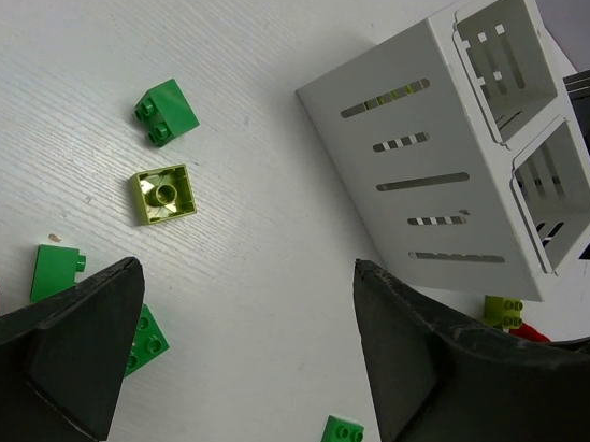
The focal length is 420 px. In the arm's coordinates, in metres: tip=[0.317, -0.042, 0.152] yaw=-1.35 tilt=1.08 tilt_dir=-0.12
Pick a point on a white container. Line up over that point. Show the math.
White container: at (447, 126)
Where the gripper would land: (138, 266)
Error right in the image ≈ 0.145 m
Error up in the image ≈ 0.082 m
Image right, in the arm's axes = (cos(yaw), sin(yaw)) = (cos(-1.35), sin(-1.35)) = (0.219, -0.976)
Image up, in the arm's axes = (-sin(yaw), cos(yaw)) = (0.976, 0.219)
Move = error right × image right + error up × image up = 0.145 × (0.219, -0.976) + 0.082 × (0.976, 0.219) = (0.112, -0.124) m
Target = tip + move = (0.317, -0.042) + (0.112, -0.124) = (0.429, -0.166) m
Distance to move = √(0.112² + (-0.124)²) = 0.167 m
Lined up to begin with (within 0.02 m)? 0.167 ≥ 0.02, so no
